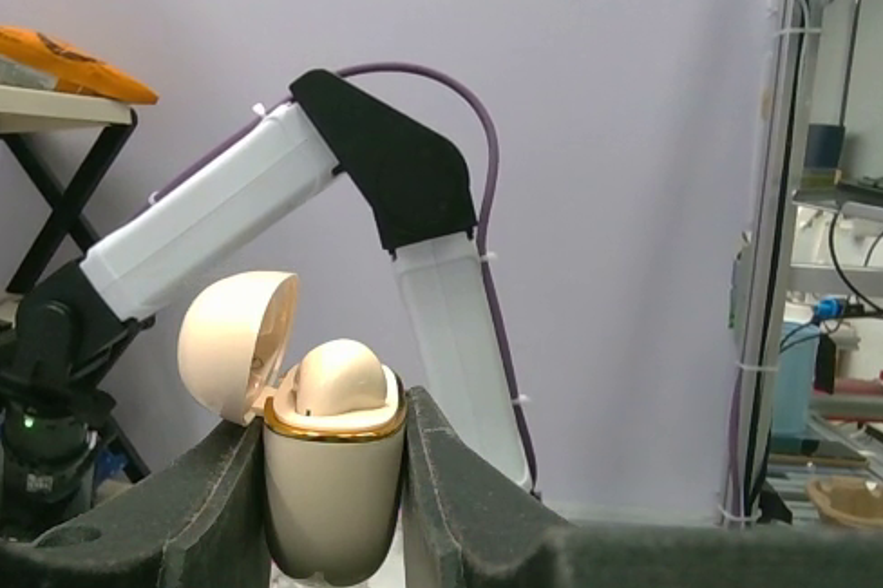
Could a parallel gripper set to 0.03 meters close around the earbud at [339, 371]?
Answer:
yes
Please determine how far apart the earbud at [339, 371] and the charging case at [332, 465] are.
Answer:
approx. 0.021 meters
